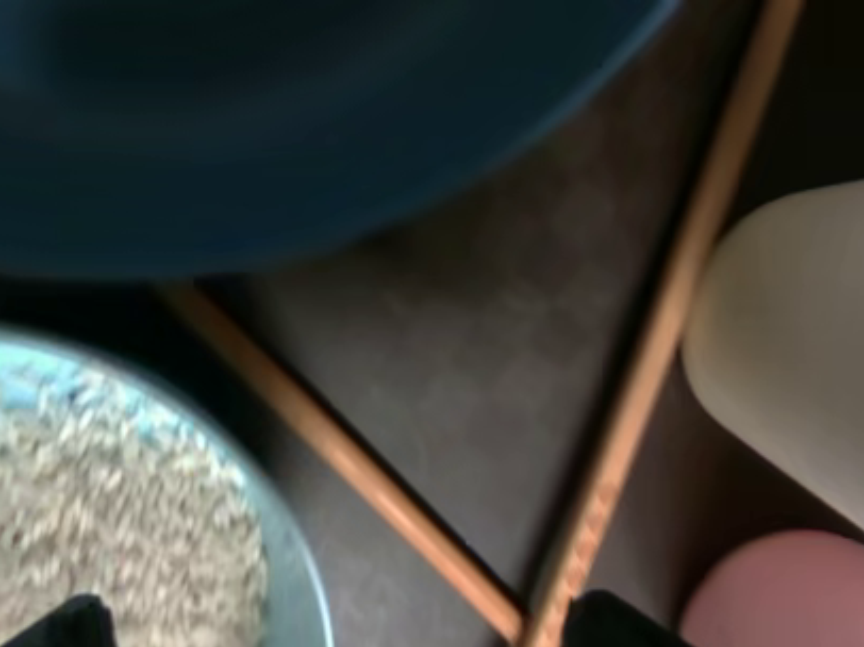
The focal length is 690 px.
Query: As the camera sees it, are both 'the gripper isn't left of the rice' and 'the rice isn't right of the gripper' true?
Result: Yes.
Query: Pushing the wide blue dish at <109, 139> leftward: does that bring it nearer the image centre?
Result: No.
